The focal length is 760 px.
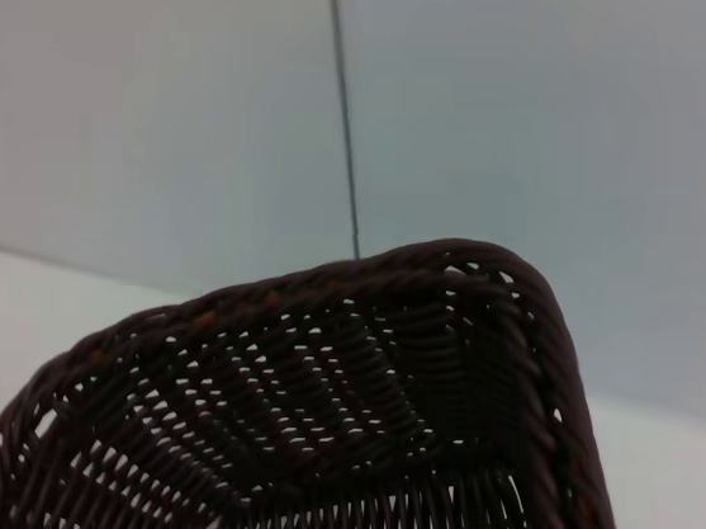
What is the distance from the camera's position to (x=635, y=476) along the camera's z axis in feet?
1.424

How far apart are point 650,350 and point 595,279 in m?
0.061

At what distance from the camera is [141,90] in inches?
18.21

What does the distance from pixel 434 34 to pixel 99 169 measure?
0.268 m

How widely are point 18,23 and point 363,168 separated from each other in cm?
22.2

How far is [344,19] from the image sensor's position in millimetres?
378

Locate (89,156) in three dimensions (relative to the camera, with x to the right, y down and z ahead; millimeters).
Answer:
(-175, -72, 519)

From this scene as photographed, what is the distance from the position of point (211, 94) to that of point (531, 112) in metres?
0.185

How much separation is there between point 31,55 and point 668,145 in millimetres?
369

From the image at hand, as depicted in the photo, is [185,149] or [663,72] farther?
[185,149]

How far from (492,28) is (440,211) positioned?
117 millimetres

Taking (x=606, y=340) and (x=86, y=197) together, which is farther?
(x=86, y=197)

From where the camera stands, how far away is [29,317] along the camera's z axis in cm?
56.9

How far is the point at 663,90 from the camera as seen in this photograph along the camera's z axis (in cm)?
33.8

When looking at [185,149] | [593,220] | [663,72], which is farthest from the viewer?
[185,149]

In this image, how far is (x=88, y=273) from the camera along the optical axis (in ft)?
1.993

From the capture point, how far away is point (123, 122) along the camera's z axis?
1.593 ft

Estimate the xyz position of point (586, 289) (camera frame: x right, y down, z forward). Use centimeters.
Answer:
(13.4, 1.5, 43.7)

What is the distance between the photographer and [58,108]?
498 mm

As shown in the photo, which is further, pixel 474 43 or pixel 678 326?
pixel 678 326

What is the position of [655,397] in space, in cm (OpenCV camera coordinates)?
(18.4, 8.1, 46.5)

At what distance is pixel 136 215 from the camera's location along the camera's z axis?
0.546 meters

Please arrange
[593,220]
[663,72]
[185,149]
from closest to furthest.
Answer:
[663,72] < [593,220] < [185,149]
